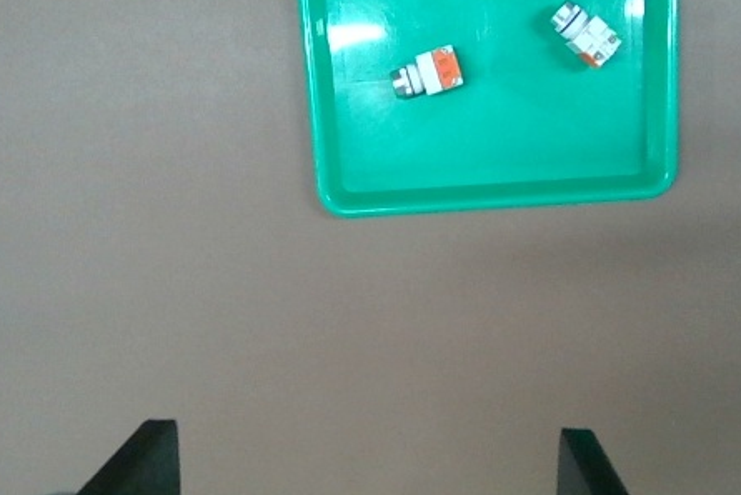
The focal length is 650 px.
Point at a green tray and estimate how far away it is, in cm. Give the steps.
Position in the image: (540, 127)
Opposite edges: (308, 82), (677, 52)
Apparent span = sqrt((677 - 308)^2 + (82 - 52)^2) = 370 px
True span ≈ 33.3 cm
Depth = focal length * true span / apparent span = 650 * 33.3 / 370 = 58.5 cm
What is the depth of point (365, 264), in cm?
64.9
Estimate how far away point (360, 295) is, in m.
0.66
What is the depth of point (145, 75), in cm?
61.8
